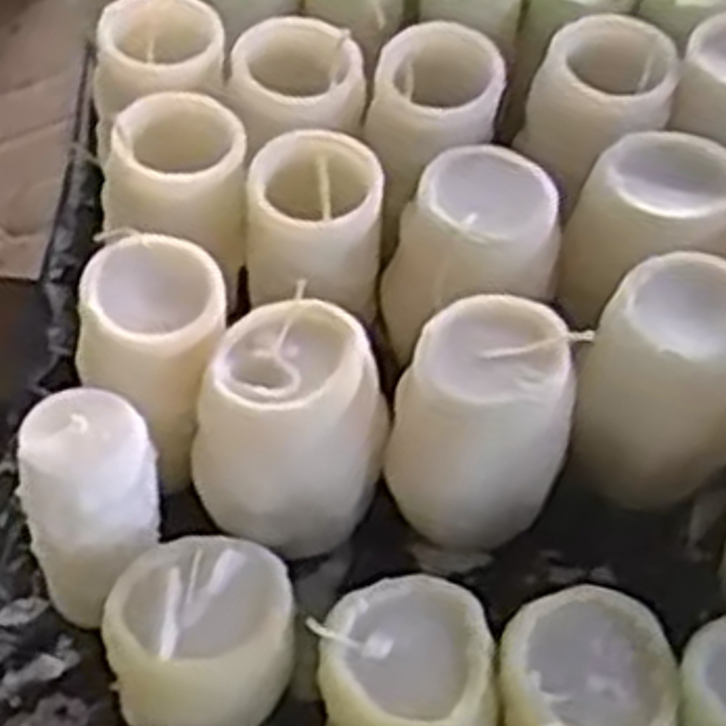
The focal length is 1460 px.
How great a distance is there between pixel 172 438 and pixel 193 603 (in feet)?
0.292

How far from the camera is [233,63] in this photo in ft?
2.227

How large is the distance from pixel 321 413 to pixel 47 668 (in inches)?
6.29

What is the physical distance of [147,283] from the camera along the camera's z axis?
1.913 feet

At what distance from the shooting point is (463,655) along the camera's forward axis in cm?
54.2

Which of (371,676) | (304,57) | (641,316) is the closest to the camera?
(371,676)

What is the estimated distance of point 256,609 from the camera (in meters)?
0.542

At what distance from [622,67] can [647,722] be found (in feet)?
1.019

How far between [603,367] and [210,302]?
16.5 cm

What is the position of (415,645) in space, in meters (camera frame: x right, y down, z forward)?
(0.020, 0.106, 0.545)

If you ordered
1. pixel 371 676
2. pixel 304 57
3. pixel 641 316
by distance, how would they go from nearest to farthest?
1. pixel 371 676
2. pixel 641 316
3. pixel 304 57

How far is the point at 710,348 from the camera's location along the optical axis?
23.62 inches

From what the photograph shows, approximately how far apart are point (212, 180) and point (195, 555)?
17.2 cm

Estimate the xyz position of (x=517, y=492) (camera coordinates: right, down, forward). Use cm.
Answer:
(6.4, 5.4, 60.8)

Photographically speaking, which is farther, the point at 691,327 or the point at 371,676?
the point at 691,327

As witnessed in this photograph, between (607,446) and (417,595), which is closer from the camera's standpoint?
(417,595)

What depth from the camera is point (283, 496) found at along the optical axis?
22.96 inches

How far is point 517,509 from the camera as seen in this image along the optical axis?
616mm

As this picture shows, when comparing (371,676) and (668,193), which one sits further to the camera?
(668,193)

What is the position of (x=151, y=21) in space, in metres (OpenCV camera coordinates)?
(-0.100, -0.161, 0.695)

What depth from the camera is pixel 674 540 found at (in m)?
0.659

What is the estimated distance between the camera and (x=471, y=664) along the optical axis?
1.775 ft

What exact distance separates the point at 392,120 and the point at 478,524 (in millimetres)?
192
